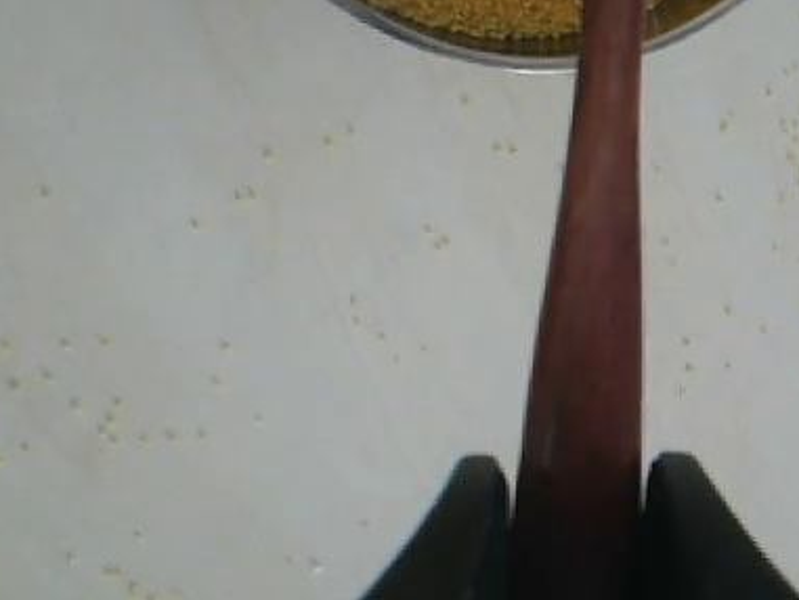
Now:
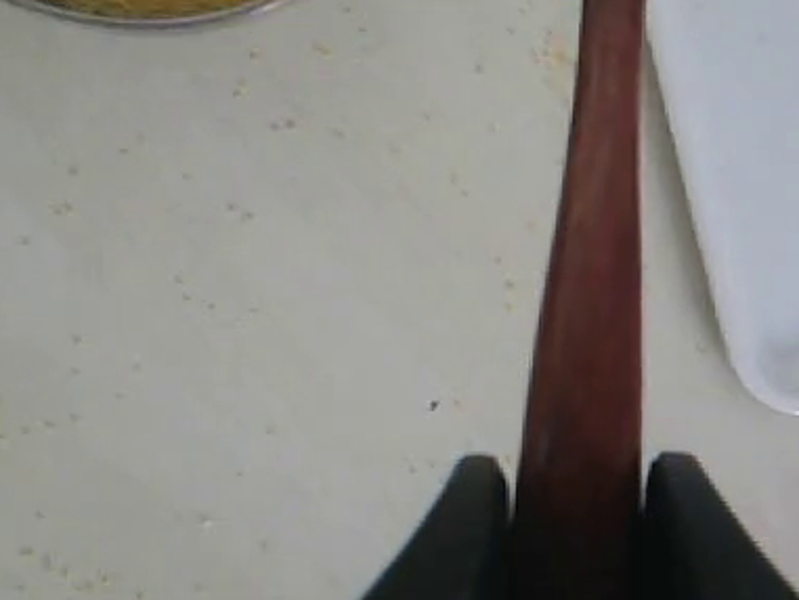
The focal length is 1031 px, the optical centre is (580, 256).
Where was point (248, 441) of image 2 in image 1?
[381, 487]
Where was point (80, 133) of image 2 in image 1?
[285, 109]
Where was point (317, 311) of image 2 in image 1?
[489, 359]
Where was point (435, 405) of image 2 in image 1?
hidden
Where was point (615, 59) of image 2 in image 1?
moved
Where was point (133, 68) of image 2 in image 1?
[361, 46]
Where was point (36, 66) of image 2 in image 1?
[253, 20]
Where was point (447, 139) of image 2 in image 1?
[672, 196]
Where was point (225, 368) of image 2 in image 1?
[377, 403]
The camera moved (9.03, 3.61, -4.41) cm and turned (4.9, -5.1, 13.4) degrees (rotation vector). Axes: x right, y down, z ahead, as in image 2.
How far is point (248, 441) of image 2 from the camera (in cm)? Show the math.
Same point in image 1: (381, 487)
Lens distortion: small
Without the rotation = (381, 487) rotated by (-4.9, 5.1, -13.4) degrees = (540, 608)
Shift in x = 540 − 248 = 292 px
Pixels from centre = 540 − 580 = -40 px
Depth = (focal length × move right − pixels from centre × move ahead) / shift = (1031 × 9.03 − (-40) × (-4.41)) / 292 = (9309.93 − 176.4) / 292 = 9133.53 / 292 = 31.3 cm
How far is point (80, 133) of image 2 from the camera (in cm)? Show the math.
Same point in image 1: (285, 109)
Lens distortion: small
Without the rotation = (285, 109) rotated by (-4.9, 5.1, -13.4) degrees = (368, 259)
Shift in x = 368 − 80 = 288 px
Pixels from centre = 368 − 580 = -212 px
Depth = (focal length × move right − pixels from centre × move ahead) / shift = (1031 × 9.03 − (-212) × (-4.41)) / 288 = (9309.93 − 934.92) / 288 = 8375.01 / 288 = 29.1 cm
